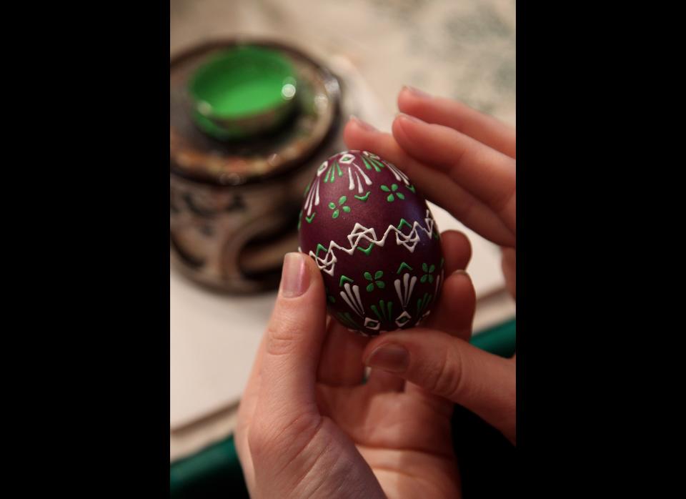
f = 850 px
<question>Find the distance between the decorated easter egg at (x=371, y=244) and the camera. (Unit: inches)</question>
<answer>Approx. 9.9 inches.</answer>
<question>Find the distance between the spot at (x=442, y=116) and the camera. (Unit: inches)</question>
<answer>Approx. 11.8 inches.</answer>
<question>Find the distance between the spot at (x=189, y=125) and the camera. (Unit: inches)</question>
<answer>Approx. 13.2 inches.</answer>
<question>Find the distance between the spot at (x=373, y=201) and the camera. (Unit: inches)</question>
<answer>Approx. 10.0 inches.</answer>
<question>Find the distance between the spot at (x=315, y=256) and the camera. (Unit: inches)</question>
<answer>Approx. 10.2 inches.</answer>
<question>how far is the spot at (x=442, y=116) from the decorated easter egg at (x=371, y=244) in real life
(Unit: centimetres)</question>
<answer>Approx. 7.1 centimetres.</answer>
